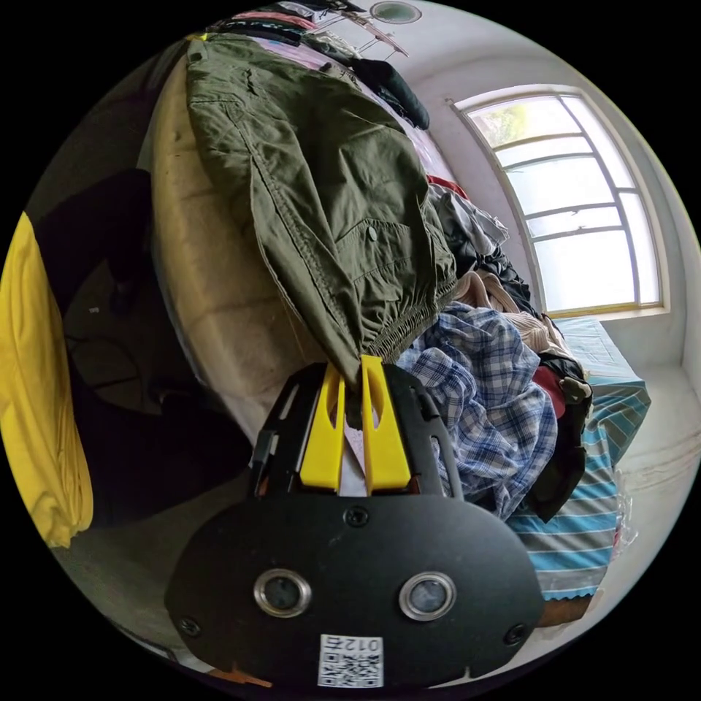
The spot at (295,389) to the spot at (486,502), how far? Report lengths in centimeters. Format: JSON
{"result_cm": 42.4}
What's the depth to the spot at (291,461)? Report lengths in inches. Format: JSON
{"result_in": 2.4}
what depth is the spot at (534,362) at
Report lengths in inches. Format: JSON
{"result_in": 12.1}
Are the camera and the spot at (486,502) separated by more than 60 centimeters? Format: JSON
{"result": false}
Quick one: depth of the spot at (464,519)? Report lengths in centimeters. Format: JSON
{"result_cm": 4.0}
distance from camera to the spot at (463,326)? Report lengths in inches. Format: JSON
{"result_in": 13.7}
